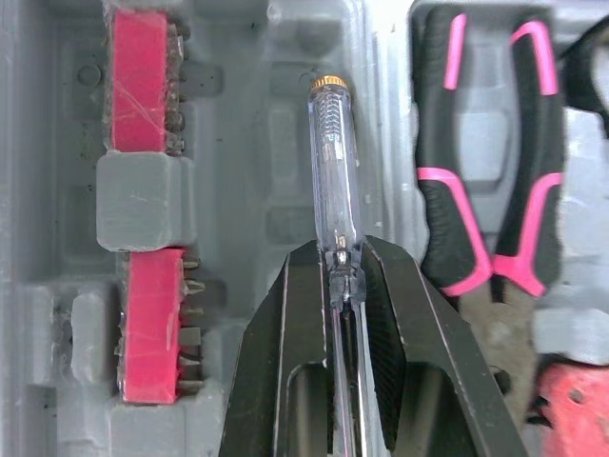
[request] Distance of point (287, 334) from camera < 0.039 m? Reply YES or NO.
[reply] NO
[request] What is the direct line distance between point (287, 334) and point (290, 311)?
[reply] ~0.005 m
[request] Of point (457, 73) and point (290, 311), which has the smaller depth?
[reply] point (290, 311)
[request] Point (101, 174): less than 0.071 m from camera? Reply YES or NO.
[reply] NO
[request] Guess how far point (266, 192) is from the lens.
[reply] ~0.121 m
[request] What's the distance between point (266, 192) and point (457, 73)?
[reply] ~0.071 m
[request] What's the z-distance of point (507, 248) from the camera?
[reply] ~0.118 m
